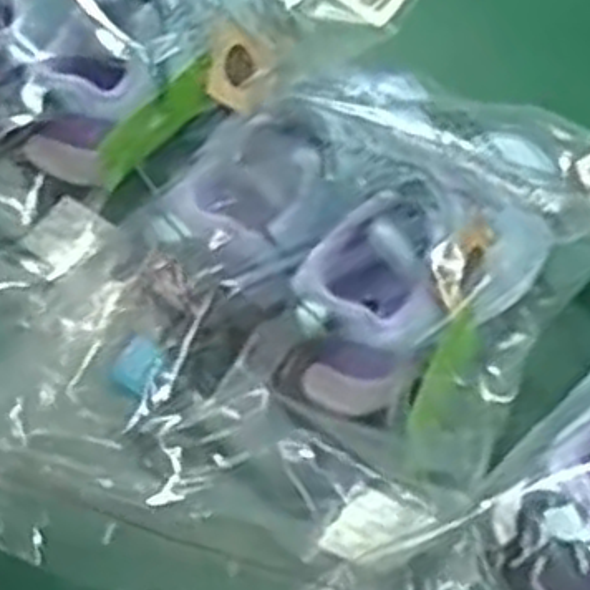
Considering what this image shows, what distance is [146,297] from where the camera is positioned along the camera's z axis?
0.485m

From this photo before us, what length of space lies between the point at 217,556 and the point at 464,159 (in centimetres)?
20.4

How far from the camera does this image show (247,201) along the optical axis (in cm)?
49.5

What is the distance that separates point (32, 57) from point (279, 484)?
0.223 m

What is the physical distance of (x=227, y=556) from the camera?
1.585 ft

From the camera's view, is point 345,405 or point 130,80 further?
point 130,80

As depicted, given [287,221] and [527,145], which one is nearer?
[287,221]

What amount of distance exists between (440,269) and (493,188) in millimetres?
71

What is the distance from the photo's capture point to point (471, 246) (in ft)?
1.588

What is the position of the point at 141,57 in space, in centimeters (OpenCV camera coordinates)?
(-7.3, -11.3, 52.5)

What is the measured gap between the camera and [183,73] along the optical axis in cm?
53.3

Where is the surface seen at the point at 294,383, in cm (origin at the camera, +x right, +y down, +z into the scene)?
(-0.1, 3.6, 46.4)

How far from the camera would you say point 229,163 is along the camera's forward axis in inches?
19.63

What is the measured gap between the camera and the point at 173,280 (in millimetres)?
485

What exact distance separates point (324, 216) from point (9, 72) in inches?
6.30

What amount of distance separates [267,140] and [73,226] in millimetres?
111

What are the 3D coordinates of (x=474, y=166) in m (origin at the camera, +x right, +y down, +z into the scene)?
(0.079, -0.057, 0.503)

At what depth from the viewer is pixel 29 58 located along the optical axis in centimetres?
50.3

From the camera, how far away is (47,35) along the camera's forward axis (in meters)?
0.555
